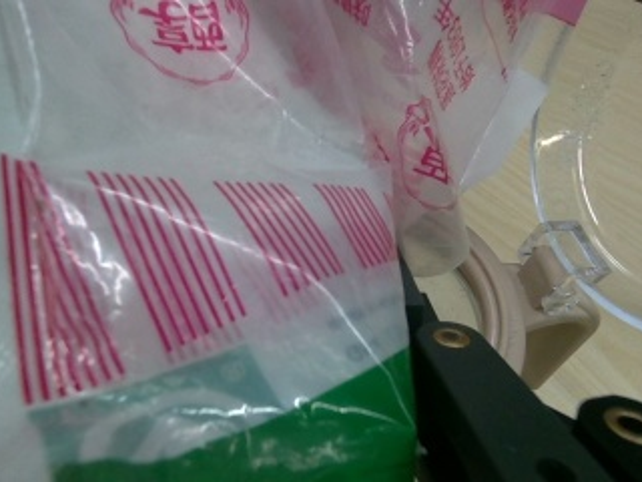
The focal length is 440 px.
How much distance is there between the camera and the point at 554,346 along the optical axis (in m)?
0.127

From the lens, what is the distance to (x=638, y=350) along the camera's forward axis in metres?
0.204

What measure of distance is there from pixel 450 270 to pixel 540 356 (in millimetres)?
46

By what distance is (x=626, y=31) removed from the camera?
0.389m

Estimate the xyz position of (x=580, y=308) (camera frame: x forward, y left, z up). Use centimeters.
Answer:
(11.7, -7.0, -1.8)

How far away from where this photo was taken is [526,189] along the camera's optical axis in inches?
10.51

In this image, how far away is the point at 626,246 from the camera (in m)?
0.241

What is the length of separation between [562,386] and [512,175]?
0.133m

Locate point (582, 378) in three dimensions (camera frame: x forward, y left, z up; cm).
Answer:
(19.5, -11.7, -6.1)

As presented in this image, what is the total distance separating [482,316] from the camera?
114 millimetres

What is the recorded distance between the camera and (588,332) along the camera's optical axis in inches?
4.87

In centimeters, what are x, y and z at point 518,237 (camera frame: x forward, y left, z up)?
(24.3, -11.0, 0.2)

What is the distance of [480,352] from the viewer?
0.070 m

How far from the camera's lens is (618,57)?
1.187 ft
